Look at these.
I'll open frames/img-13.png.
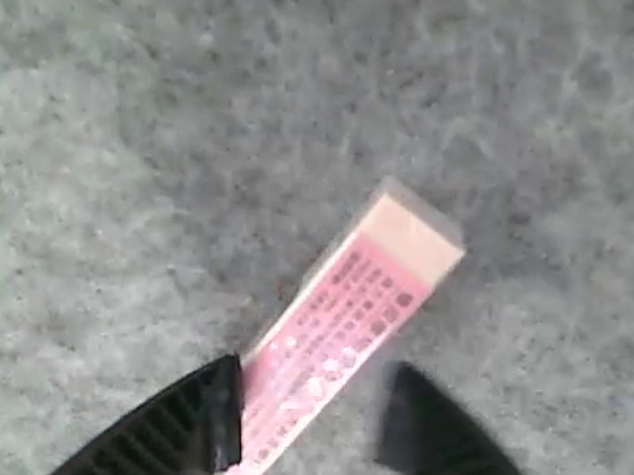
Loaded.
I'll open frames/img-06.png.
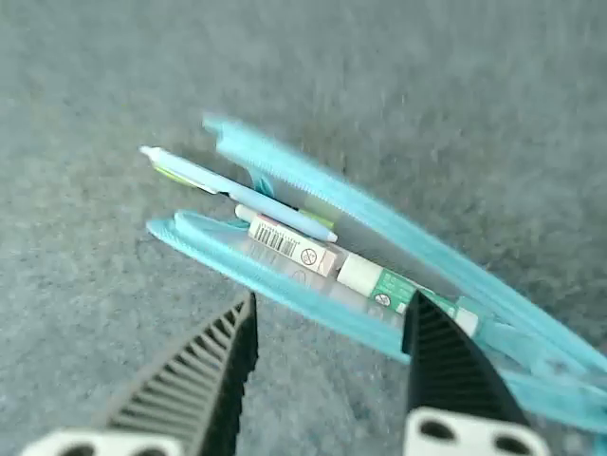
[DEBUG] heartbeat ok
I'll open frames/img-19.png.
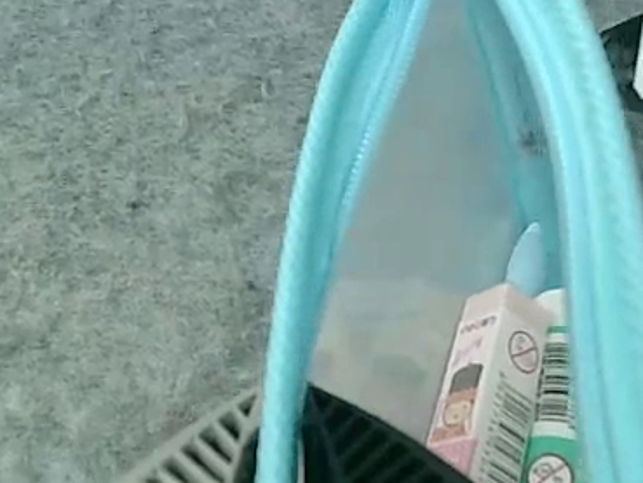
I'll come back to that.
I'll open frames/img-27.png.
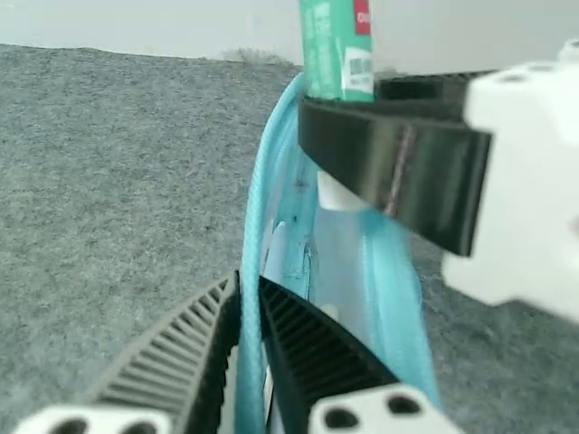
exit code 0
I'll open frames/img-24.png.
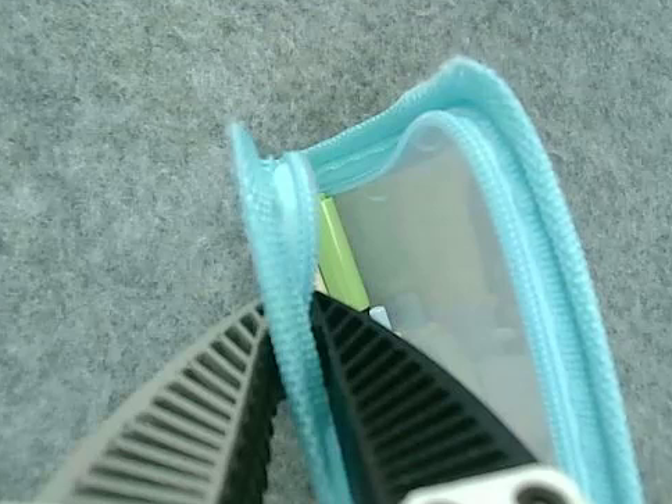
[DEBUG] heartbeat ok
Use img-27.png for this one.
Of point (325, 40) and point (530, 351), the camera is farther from point (530, 351).
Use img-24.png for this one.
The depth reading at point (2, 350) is 17.5 cm.
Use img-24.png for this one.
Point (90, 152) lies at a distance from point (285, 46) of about 7.1 cm.
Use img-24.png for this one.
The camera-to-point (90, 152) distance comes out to 18.6 cm.
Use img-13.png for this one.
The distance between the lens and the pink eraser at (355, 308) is 12.6 cm.
